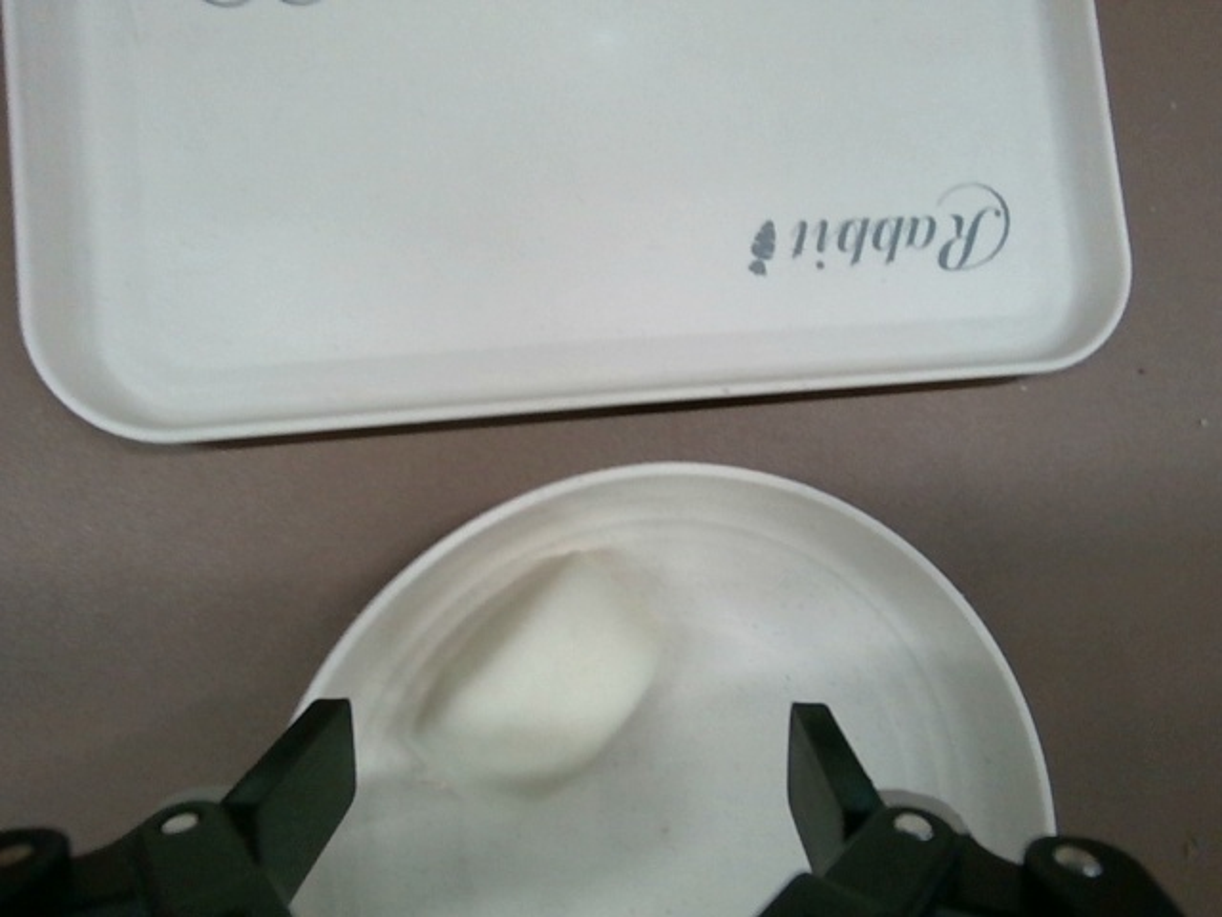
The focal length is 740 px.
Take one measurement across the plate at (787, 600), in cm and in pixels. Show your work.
Actual size ~ 17.1 cm
Edges: (310, 690), (1018, 690)
Size in pixels = 1018 - 310 = 708 px
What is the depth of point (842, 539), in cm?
19.0
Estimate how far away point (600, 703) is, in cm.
18.6
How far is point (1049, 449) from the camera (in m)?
0.23
